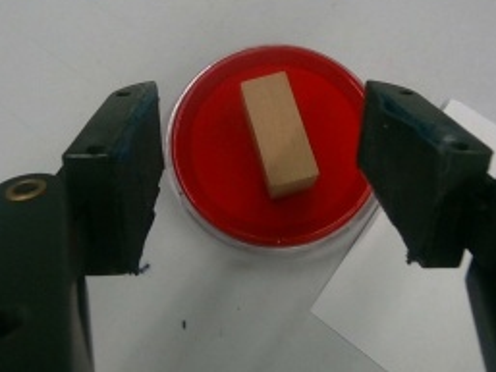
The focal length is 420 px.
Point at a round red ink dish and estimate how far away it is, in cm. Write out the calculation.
Pixel: (217, 176)
Endpoints: (257, 49), (277, 246)
Span in pixels = √((277 − 257)² + (246 − 49)²) = 198 px
Real span ≈ 7.4 cm
Distance from the camera = focal length × real span ÷ span in pixels = 420 × 7.4 ÷ 198 = 15.7 cm
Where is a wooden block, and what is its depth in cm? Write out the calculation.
Pixel: (280, 135)
Endpoints: (256, 141), (304, 127)
Span in pixels = √((304 − 256)² + (141 − 127)²) = 50 px
Real span ≈ 1.5 cm
Distance from the camera = focal length × real span ÷ span in pixels = 420 × 1.5 ÷ 50 = 12.6 cm
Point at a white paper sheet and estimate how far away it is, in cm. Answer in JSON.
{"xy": [394, 305], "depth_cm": 14.4}
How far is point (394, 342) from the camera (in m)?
0.140
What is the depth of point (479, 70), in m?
0.172
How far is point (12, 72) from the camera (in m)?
0.180
